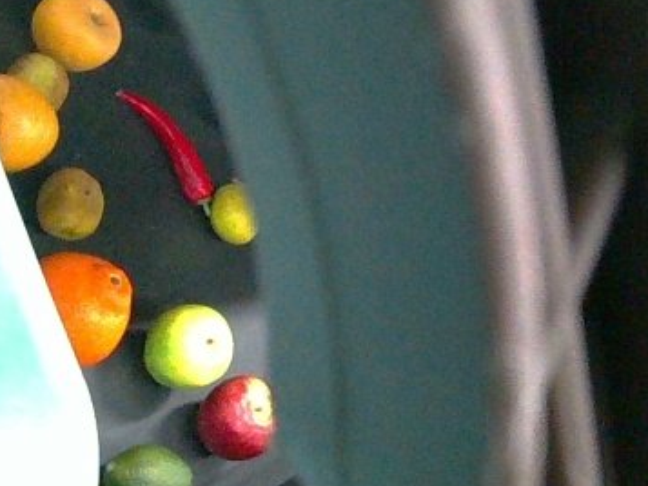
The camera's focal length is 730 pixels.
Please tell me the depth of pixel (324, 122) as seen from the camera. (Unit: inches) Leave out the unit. 2.5
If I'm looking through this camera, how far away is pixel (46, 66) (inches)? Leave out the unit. 27.3
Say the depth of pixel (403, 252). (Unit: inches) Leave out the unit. 2.5
